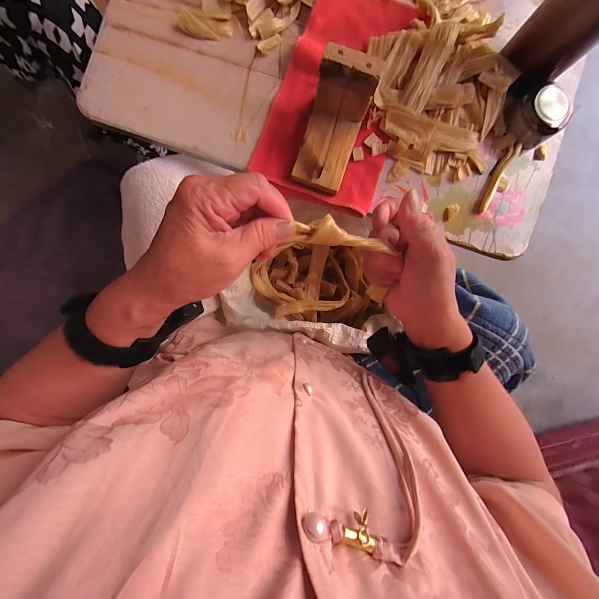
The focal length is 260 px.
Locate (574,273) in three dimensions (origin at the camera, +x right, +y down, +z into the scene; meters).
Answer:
(0.835, -0.080, 0.784)

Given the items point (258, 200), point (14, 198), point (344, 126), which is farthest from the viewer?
point (14, 198)

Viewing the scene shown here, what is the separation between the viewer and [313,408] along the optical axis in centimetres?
20.5

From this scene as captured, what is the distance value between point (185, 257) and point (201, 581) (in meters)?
0.155

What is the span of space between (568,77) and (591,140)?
71.1 cm

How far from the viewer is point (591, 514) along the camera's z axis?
0.570m

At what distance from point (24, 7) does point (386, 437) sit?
2.284 ft

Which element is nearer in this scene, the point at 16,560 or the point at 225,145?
the point at 16,560

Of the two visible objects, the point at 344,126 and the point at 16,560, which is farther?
the point at 344,126

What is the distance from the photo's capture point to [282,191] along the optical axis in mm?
326

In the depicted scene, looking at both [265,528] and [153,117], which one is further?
[153,117]

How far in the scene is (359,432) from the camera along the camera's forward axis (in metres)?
0.200

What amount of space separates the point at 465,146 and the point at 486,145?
42 millimetres

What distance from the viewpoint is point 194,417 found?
0.164m

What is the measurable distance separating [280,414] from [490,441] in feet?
0.718

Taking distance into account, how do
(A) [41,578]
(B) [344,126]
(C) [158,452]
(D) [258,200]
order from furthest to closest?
(B) [344,126] → (D) [258,200] → (C) [158,452] → (A) [41,578]

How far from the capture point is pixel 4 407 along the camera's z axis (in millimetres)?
196

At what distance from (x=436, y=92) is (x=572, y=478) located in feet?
3.155

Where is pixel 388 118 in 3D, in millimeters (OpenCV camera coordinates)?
(108, -221, 316)

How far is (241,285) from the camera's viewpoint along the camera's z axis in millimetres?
378

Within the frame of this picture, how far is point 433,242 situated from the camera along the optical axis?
208mm

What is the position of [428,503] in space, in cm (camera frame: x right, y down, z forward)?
(8.5, 13.5, 17.1)

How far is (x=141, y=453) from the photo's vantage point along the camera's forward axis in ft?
0.462
